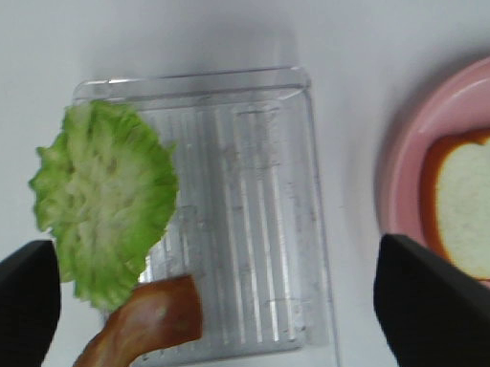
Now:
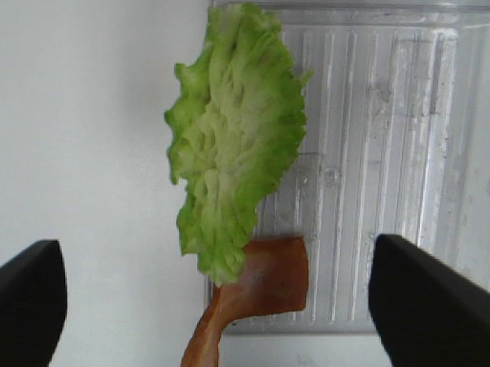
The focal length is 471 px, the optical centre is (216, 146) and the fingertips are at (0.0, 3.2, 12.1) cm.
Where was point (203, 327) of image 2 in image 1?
[92, 346]
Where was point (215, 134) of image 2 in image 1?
[85, 195]
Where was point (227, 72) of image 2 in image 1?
[90, 149]
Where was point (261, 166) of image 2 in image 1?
[145, 220]
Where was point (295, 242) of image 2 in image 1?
[184, 280]
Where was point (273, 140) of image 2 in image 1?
[151, 198]
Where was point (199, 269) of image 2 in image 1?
[76, 298]
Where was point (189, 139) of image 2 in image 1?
[57, 199]
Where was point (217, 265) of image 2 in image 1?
[98, 297]
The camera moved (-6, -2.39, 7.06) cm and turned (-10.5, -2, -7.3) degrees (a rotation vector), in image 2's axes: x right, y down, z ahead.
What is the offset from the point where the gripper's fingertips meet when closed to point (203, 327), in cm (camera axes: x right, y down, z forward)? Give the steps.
Match in image 1: (92, 346)
Lens distortion: small
Corrected for the turn = (92, 346) rotated by (10.5, 2, 7.3) degrees = (98, 235)
Parallax in x = 98 − 203 = -105 px
Pixels from centre = 98 − 216 = -118 px
Depth = (focal length × move right − pixels from centre × move ahead) / parallax = (471 × (-6) − (-118) × 7.06) / (-105) = (-2826 − (-833.08)) / (-105) = -1992.92 / (-105) = 19.0 cm
Right of the camera = (x − centre x) × depth / focal length = (203 − 216) × 19.0 / 471 = -0.5 cm
Down from the camera = (y − centre y) × depth / focal length = (327 − 146) × 19.0 / 471 = 7.3 cm
From the fingertips = (right, down, depth) − fingertips = (-0.5, 7.3, 19.0) − (0.0, 3.2, 12.1) = (-0.5, 4.1, 6.9) cm
Between the fingers? no
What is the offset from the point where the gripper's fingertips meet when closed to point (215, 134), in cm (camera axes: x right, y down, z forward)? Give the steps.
Match in image 1: (85, 195)
Lens distortion: small
Corrected for the turn = (85, 195) rotated by (10.5, 2, 7.3) degrees = (103, 93)
Parallax in x = 103 − 215 = -112 px
Pixels from centre = 103 − 216 = -113 px
Depth = (focal length × move right − pixels from centre × move ahead) / parallax = (471 × (-6) − (-113) × 7.06) / (-112) = (-2826 − (-797.78)) / (-112) = -2028.22 / (-112) = 18.1 cm
Right of the camera = (x − centre x) × depth / focal length = (215 − 216) × 18.1 / 471 = 0.0 cm
Down from the camera = (y − centre y) × depth / focal length = (134 − 146) × 18.1 / 471 = -0.5 cm
From the fingertips = (right, down, depth) − fingertips = (0.0, -0.5, 18.1) − (0.0, 3.2, 12.1) = (0.0, -3.7, 6.0) cm
Between the fingers? no
